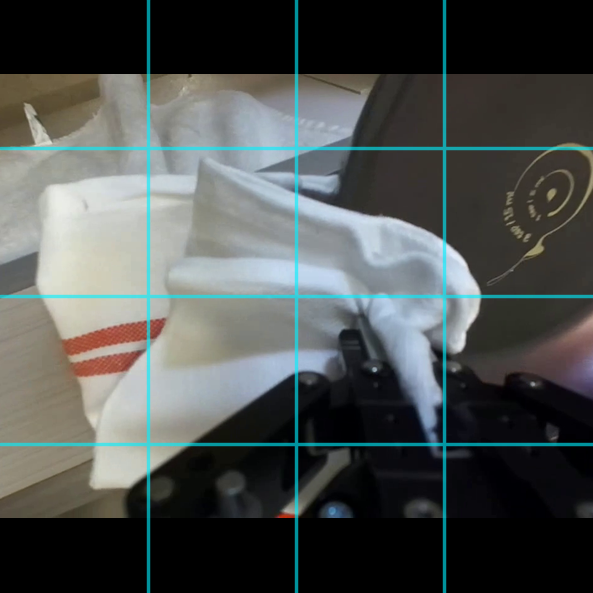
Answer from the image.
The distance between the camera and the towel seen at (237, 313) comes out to 6.6 inches.
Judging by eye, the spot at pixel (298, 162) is 9.4 inches from the camera.
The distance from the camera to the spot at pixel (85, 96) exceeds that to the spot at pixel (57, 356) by 28.5 inches.
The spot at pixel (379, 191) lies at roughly 8.5 inches from the camera.
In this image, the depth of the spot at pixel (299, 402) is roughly 4.4 inches.
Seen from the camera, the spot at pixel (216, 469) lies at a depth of 3.6 inches.
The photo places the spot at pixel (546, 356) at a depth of 12.7 inches.
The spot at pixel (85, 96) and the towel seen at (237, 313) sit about 38.5 inches from each other.
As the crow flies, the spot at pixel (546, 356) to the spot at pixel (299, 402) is 10.9 inches.
